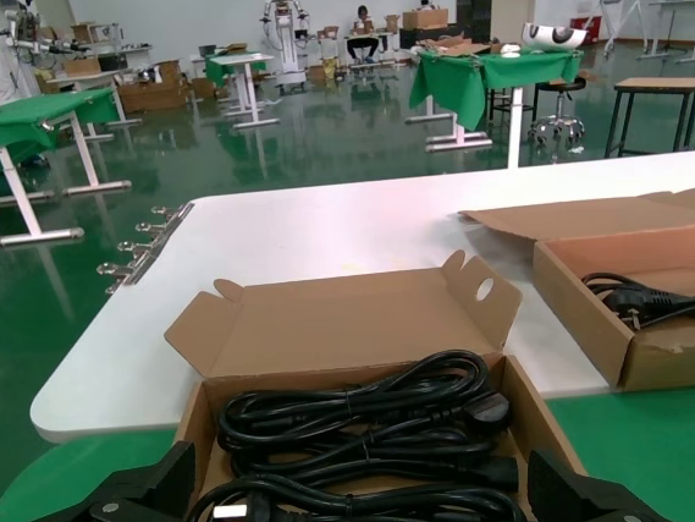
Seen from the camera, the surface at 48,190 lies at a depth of 3.80 m.
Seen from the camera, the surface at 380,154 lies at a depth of 3.84 m.
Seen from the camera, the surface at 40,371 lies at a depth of 1.76 m.
